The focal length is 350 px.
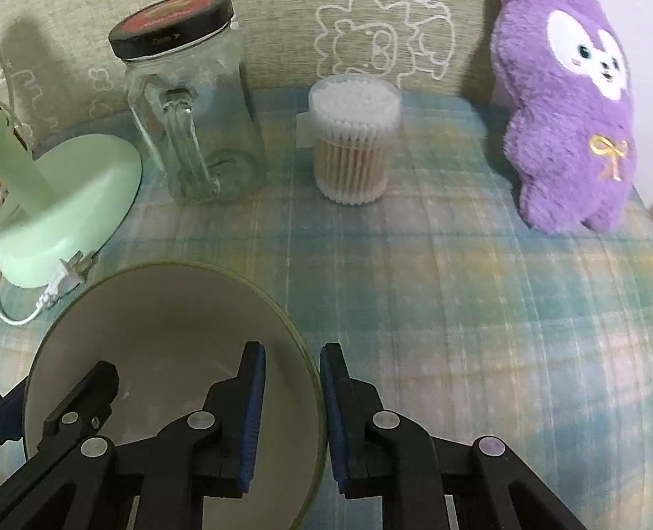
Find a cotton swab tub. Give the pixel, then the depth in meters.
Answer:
(355, 145), 0.192 meters

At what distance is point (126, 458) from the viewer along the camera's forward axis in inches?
2.49

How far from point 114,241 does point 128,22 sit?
6.28 inches

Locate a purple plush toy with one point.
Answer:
[569, 100]

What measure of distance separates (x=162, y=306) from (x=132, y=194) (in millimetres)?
156

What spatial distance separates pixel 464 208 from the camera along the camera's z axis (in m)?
0.237

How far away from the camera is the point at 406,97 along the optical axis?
30.1 cm

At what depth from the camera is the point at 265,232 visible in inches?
8.96

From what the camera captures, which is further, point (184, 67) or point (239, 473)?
point (184, 67)

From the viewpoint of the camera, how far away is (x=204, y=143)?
0.176m

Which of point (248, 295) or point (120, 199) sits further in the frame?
point (120, 199)

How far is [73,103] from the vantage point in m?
0.272

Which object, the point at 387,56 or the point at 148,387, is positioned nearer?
the point at 148,387

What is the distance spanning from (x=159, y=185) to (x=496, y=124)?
307 mm

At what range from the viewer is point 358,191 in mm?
229

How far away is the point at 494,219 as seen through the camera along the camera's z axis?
0.233 meters

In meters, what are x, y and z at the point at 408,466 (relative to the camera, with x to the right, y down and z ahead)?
(0.019, 0.043, 0.064)

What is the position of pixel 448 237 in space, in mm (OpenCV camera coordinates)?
(82, -18, 225)

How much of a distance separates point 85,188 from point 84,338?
6.67 inches
